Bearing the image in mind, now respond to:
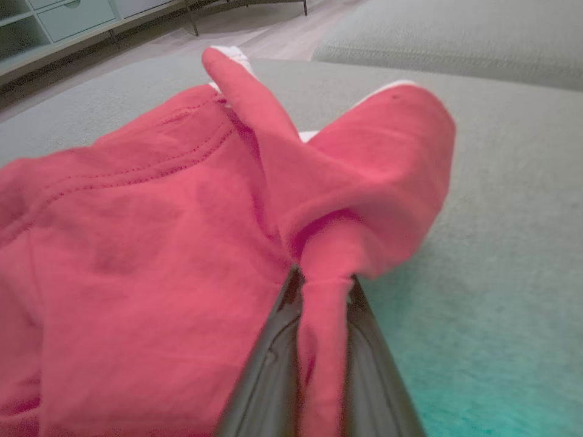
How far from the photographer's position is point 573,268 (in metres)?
0.099

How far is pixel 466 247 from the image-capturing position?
0.114 metres

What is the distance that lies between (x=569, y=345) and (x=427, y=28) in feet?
1.574

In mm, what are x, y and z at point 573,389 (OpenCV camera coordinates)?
(82, 49, 74)

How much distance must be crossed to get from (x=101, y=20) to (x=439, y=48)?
7.007ft

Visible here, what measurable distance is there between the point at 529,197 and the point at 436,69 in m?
0.357

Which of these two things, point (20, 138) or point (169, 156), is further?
point (20, 138)

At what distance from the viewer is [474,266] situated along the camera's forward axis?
0.352 feet

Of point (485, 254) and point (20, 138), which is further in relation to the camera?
point (20, 138)

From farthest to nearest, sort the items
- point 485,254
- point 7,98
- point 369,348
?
point 7,98, point 485,254, point 369,348

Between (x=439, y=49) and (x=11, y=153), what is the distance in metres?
0.492

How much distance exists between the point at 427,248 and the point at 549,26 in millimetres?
461

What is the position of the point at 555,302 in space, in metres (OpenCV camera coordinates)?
(0.090, 0.028, 0.092)

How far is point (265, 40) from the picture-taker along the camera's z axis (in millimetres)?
1756

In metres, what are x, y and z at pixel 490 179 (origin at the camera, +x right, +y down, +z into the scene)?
(0.096, -0.019, 0.138)

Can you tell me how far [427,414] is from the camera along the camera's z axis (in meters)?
0.078

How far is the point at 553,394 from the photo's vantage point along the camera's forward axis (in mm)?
74

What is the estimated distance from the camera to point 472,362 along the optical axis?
0.085 metres

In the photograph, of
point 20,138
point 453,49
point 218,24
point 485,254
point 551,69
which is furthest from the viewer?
point 218,24

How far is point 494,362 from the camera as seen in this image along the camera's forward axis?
0.084 m

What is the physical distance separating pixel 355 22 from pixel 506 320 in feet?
1.778

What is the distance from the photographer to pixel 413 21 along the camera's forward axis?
448 millimetres
